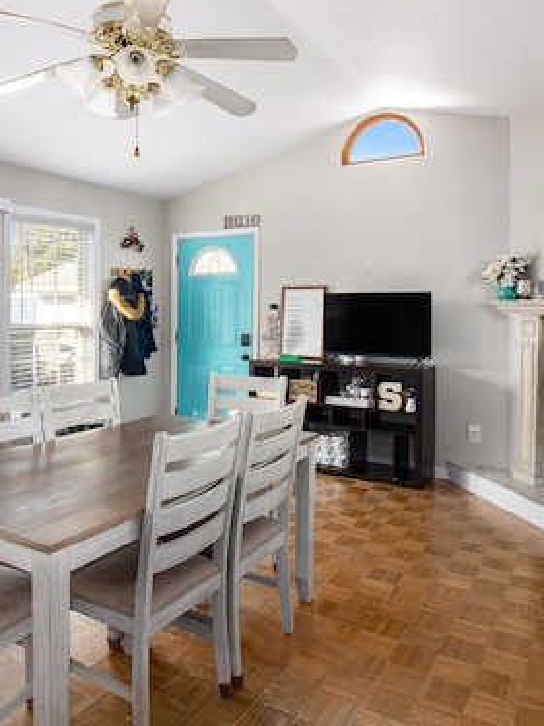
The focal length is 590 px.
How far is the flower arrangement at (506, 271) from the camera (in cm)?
401.6
